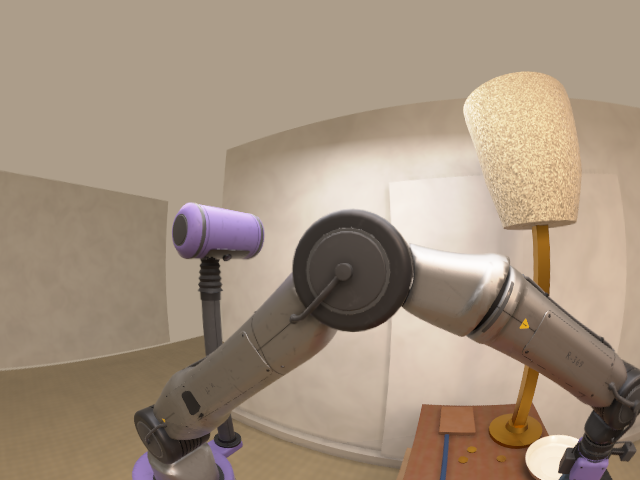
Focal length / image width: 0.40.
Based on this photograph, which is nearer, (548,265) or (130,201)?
(548,265)

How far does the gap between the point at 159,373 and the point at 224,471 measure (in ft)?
10.750

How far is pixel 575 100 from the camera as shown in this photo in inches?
39.46

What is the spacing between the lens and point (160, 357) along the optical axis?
3318 millimetres

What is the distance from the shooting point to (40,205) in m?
2.095

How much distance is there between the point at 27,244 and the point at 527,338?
458.3 cm

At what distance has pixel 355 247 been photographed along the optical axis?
231 mm

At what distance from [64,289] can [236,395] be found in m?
4.244

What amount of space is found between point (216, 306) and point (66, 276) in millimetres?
3945

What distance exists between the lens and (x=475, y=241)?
4.347ft

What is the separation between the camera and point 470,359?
4.174ft

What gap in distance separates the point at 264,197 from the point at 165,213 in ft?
10.762

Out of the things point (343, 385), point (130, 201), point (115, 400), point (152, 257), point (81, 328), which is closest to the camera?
point (343, 385)

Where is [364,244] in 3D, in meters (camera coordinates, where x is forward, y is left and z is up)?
(0.228, -0.040, -0.004)

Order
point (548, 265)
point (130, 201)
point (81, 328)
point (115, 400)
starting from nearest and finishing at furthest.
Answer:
1. point (548, 265)
2. point (115, 400)
3. point (81, 328)
4. point (130, 201)

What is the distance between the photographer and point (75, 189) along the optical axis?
8.637 feet

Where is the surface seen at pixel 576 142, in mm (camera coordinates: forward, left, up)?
(578, -966, 367)

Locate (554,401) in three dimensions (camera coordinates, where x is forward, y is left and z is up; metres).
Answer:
(0.945, -1.532, -1.055)

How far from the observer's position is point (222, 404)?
0.312 m

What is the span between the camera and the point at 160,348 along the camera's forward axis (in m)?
3.701

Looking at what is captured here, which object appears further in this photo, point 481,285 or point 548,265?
point 548,265

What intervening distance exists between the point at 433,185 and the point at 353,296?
4.745 ft

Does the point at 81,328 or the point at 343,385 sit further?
the point at 81,328
